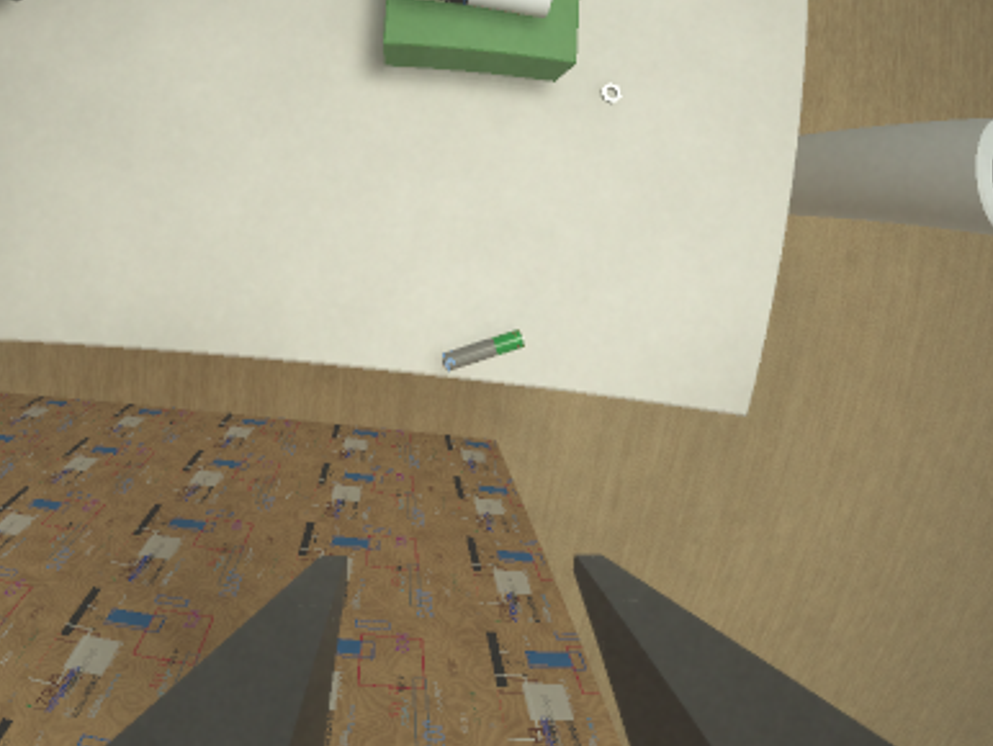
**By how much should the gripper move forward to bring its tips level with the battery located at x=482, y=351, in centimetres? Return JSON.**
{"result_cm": 21.4}

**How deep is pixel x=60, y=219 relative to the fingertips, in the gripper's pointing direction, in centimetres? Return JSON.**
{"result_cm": 21.4}

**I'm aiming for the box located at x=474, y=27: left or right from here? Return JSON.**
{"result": "right"}

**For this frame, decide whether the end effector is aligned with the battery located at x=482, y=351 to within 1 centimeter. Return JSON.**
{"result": false}

